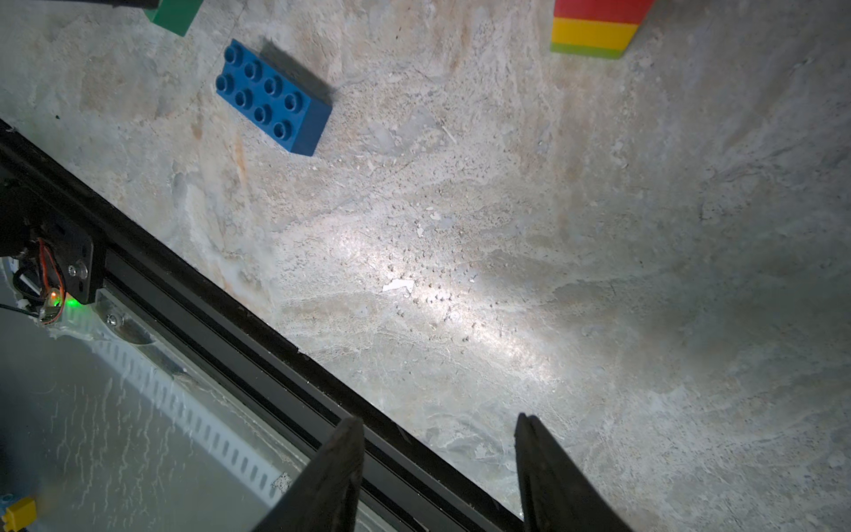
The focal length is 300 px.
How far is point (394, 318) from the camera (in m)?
0.193
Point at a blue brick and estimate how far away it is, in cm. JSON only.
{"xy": [261, 93], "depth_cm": 17.0}
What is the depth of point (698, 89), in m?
0.128
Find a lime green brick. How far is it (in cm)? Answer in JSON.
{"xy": [565, 48], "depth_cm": 13.7}
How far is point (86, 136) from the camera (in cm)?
24.4
